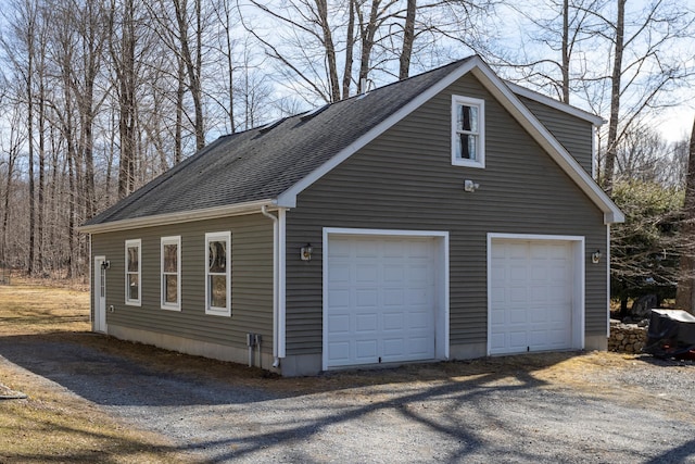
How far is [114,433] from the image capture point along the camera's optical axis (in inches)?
299

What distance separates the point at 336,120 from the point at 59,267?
35.0 metres

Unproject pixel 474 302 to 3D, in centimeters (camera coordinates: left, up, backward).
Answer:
(-228, -127, -1342)

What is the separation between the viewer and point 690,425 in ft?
28.5

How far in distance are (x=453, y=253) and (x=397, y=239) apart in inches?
42.7

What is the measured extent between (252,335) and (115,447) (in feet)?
16.6

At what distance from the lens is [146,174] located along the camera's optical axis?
30.5m

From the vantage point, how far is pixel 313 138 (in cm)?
1378

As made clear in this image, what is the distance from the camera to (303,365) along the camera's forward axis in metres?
11.5

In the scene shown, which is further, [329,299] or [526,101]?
[526,101]

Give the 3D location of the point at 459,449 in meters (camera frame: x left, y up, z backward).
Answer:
(-1.11, -2.14, -7.36)

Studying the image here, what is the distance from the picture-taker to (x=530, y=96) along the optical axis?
55.5 feet

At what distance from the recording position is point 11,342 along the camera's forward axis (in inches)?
643

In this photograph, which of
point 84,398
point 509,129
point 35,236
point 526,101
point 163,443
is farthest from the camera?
point 35,236

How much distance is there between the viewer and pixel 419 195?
12.8 meters

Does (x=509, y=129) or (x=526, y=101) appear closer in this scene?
(x=509, y=129)

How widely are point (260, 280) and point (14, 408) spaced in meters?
4.49

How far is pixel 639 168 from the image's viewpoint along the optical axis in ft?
87.9

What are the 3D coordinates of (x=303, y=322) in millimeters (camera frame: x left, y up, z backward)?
(680, -1394, -11523)

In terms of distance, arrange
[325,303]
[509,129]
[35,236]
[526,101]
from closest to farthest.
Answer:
[325,303], [509,129], [526,101], [35,236]

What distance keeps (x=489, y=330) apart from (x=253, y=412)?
19.7 feet

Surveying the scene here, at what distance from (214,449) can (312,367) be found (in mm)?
4489

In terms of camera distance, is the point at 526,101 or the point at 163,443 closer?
the point at 163,443
